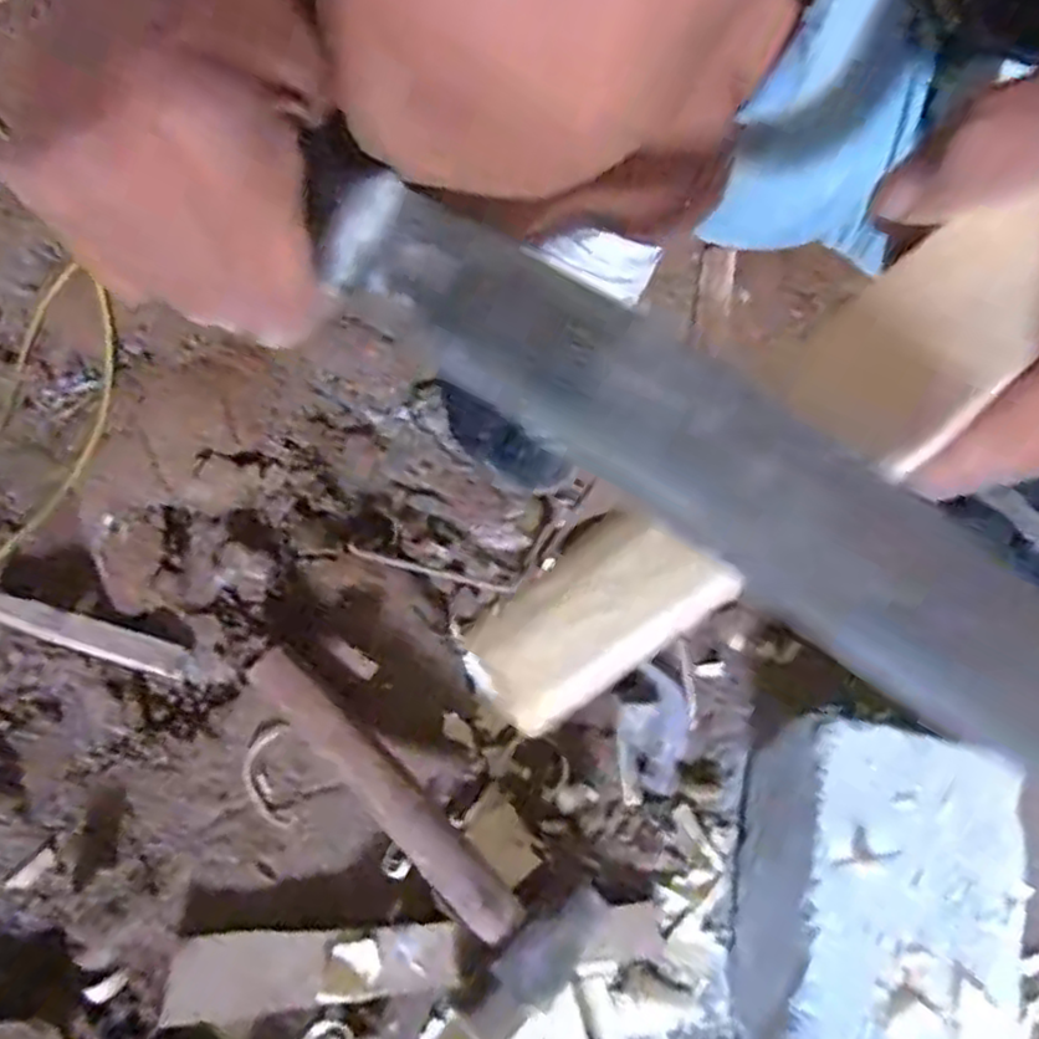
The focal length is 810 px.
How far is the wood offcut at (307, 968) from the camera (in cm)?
43.5
